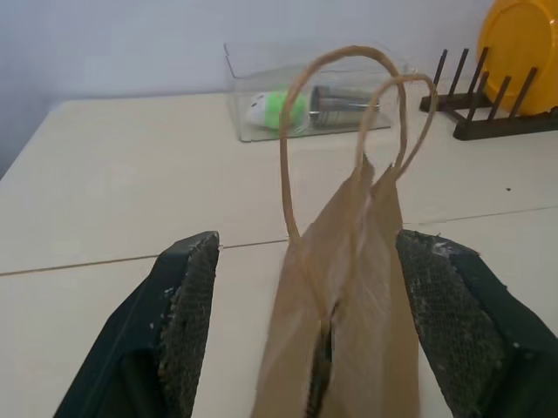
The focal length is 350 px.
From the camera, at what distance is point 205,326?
3.40 inches

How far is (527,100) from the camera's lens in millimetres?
484

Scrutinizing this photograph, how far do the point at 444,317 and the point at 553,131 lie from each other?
0.59 meters

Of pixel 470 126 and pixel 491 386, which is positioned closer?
pixel 491 386

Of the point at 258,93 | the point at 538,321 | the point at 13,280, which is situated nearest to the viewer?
the point at 538,321

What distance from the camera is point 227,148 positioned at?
0.47 m

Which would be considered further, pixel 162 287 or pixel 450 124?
pixel 450 124

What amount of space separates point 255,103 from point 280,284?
0.878ft

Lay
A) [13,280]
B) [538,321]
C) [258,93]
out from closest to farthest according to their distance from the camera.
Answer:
[538,321] → [13,280] → [258,93]

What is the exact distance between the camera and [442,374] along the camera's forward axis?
7.7 centimetres

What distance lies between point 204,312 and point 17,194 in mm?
419

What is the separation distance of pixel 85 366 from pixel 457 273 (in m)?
0.07

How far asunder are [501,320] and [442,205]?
1.145ft

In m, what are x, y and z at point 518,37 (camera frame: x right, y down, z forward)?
(0.330, -0.239, 0.468)

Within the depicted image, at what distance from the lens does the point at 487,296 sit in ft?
0.21

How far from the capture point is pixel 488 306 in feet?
0.21

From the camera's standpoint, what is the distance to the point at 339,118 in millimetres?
493

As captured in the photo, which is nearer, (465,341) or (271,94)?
(465,341)

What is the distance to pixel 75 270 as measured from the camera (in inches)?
12.23

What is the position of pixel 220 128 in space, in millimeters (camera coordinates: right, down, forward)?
(-87, -122, 509)

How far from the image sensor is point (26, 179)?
415 mm

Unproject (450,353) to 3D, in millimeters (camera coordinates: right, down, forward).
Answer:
(37, 31, 73)

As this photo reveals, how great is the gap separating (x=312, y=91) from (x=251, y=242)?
0.850 ft
